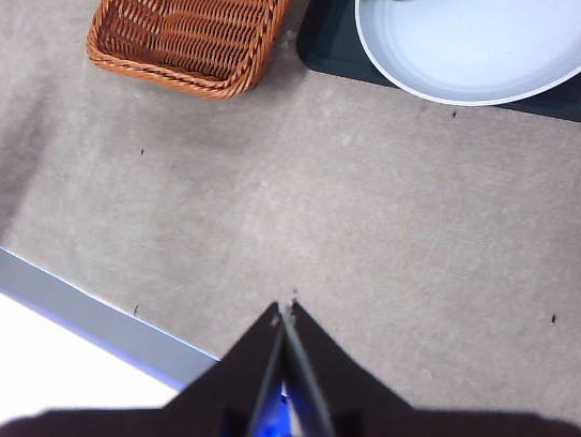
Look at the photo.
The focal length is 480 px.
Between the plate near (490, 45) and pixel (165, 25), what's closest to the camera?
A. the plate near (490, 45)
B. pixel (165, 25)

A

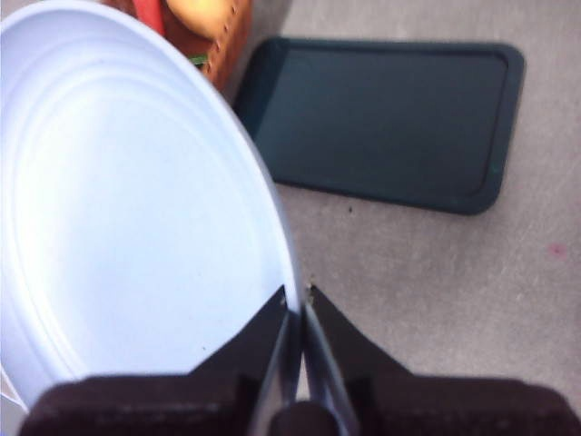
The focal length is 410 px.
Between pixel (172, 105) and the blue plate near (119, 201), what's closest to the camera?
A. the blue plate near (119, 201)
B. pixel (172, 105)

B

